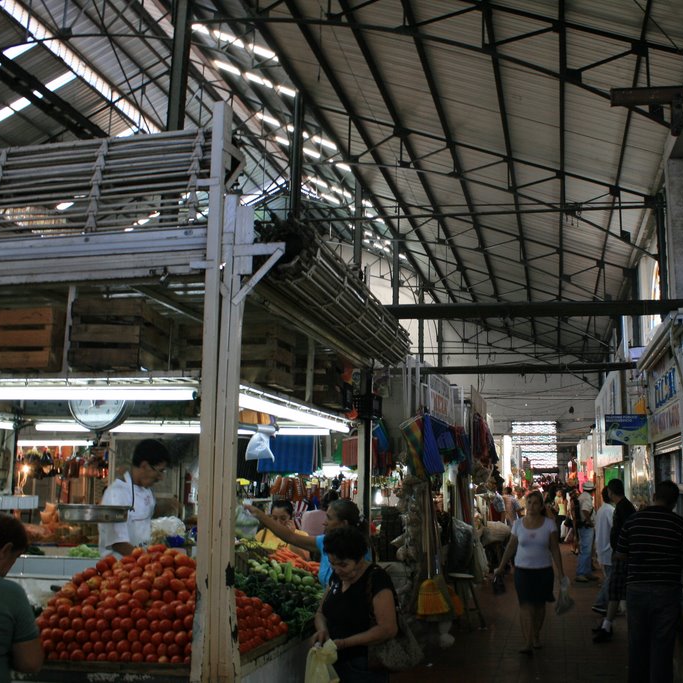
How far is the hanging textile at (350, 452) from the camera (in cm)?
814.8
